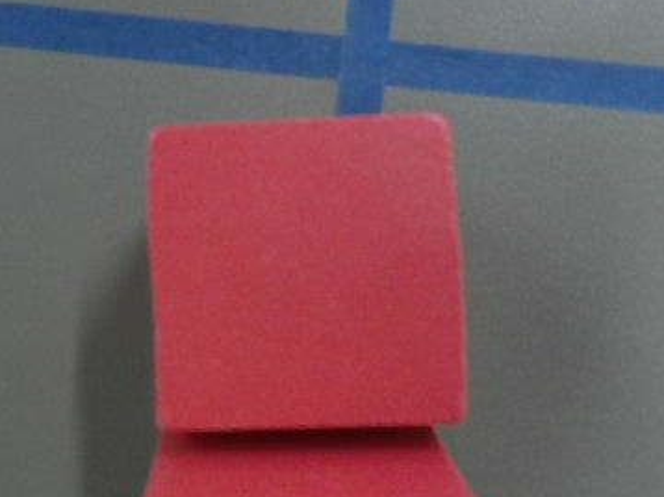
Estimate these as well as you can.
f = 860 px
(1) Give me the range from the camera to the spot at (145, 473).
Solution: About 18.3 cm
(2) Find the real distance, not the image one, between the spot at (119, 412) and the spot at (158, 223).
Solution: About 6.5 cm
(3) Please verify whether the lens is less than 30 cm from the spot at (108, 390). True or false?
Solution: True
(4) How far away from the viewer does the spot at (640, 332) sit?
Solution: About 19.2 cm
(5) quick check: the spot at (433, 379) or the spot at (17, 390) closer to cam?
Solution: The spot at (433, 379)
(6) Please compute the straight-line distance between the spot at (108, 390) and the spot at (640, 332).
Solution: About 11.6 cm
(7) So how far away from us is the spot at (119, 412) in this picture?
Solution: About 18.4 cm
